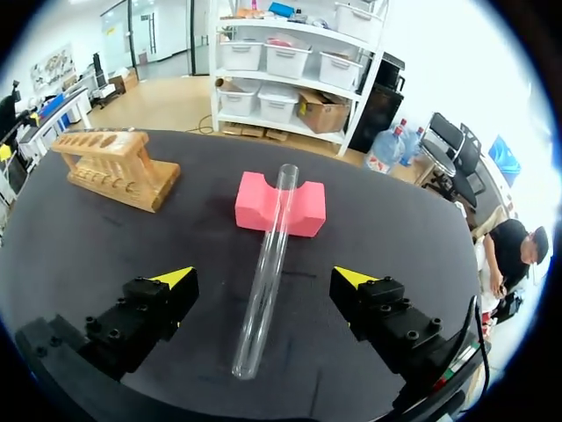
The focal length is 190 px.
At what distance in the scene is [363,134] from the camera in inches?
56.63

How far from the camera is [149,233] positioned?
16.7 centimetres

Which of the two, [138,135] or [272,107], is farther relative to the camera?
[272,107]

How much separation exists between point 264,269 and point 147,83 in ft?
13.731

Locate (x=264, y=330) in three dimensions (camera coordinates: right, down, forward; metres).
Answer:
(-0.004, 0.102, 0.126)

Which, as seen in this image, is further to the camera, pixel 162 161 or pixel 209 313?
pixel 162 161

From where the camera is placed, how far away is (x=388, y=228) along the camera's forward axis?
20.6 centimetres

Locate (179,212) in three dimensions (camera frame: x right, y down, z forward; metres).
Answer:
(-0.098, 0.009, 0.187)

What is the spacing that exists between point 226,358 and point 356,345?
0.119 metres

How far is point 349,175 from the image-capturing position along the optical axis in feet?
0.830

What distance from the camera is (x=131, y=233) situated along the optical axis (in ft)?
0.532

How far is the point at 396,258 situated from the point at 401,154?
1.379 m

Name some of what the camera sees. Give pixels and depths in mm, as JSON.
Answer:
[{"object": "test tube", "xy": [273, 229], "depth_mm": 171}, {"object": "pink block", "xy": [255, 202], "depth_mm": 160}]

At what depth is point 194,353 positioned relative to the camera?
4.26 inches

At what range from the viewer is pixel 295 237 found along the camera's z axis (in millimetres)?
186

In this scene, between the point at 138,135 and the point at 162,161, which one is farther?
the point at 162,161

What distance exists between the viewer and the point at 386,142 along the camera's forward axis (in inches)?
45.94

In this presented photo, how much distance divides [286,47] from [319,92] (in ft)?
1.872
